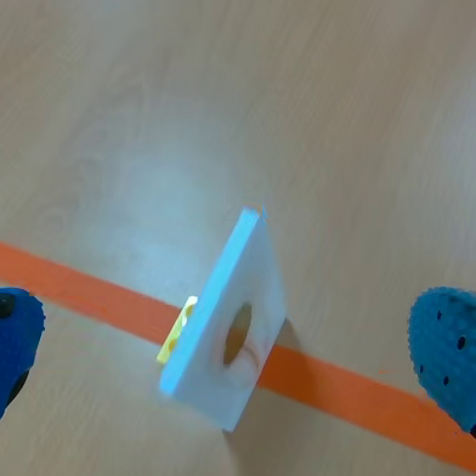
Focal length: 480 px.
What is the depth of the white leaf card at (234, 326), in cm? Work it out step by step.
True size ≈ 5.5 cm
Endpoints: (194, 406), (273, 249)
Size in pixels = √((273 − 194)² + (406 − 249)²) = 176 px
Distance from the camera = focal length × true size / size in pixels = 480 × 5.5 / 176 = 15.0 cm
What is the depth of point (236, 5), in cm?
28.7
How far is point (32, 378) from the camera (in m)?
0.218
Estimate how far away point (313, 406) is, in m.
0.187
